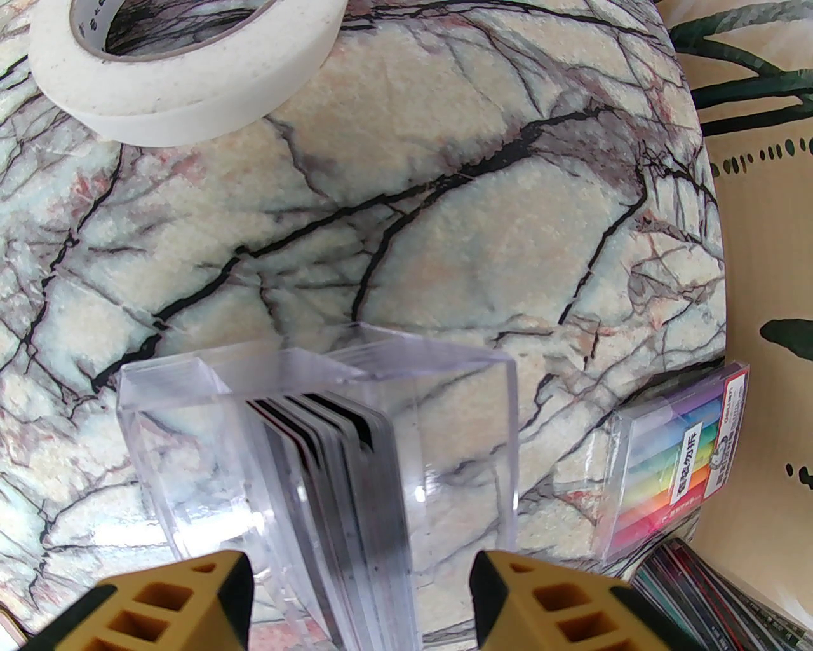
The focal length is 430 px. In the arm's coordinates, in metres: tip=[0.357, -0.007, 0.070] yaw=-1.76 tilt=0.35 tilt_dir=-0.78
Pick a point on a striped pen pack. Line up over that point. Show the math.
Striped pen pack: at (676, 442)
Spot straight below the gripper: (376, 540)
Error right in the image ≈ 0.181 m
Error up in the image ≈ -0.031 m (measured parallel to the ground, though from here the point appears above the landing spot)
Image right, in the arm's axes = (cos(yaw), sin(yaw)) = (cos(-1.76), sin(-1.76)) = (-0.188, -0.982)
Image up, in the arm's axes = (-sin(yaw), cos(yaw)) = (0.982, -0.188)
Move = error right × image right + error up × image up = 0.181 × (-0.188, -0.982) + (-0.031) × (0.982, -0.188) = (-0.064, -0.172) m
Goal = tip + move = (0.357, -0.007) + (-0.064, -0.172) = (0.293, -0.179) m
Length of the move = √((-0.064)² + (-0.172)²) = 0.184 m
Already lined up (within 0.02 m)? 0.184 ≥ 0.02, so no
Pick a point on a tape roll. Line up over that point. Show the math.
Tape roll: at (193, 93)
Spot straight below the gripper: (376, 540)
Error right in the image ≈ -0.042 m
Error up in the image ≈ 0.112 m
Image right, in the arm's axes = (cos(yaw), sin(yaw)) = (cos(-1.76), sin(-1.76)) = (-0.188, -0.982)
Image up, in the arm's axes = (-sin(yaw), cos(yaw)) = (0.982, -0.188)
Move = error right × image right + error up × image up = -0.042 × (-0.188, -0.982) + 0.112 × (0.982, -0.188) = (0.118, 0.020) m
Goal = tip + move = (0.357, -0.007) + (0.118, 0.020) = (0.475, 0.013) m
Length of the move = √(0.118² + 0.020²) = 0.120 m
Already lined up (within 0.02 m)? 0.120 ≥ 0.02, so no
